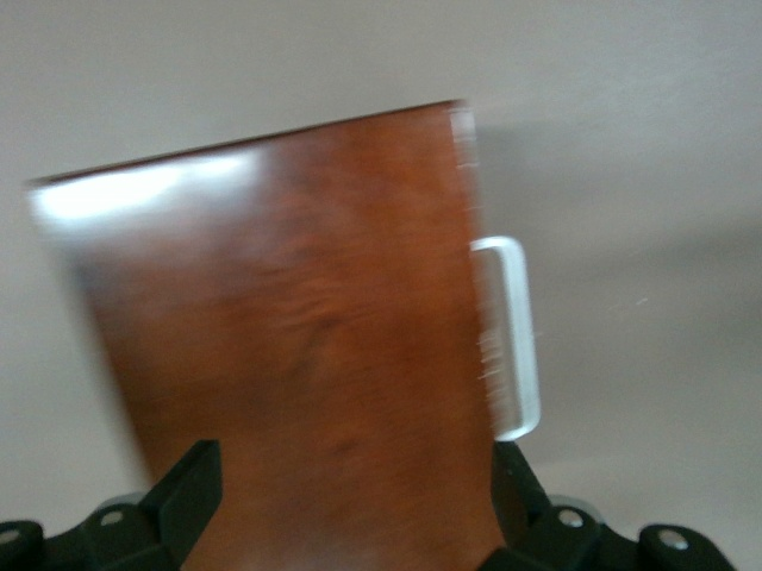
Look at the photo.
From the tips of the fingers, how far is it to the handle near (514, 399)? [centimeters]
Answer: My estimate: 41.4 centimeters.
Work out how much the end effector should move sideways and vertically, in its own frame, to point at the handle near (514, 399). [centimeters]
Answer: You'd move 16.2 centimeters right and 9.7 centimeters down.
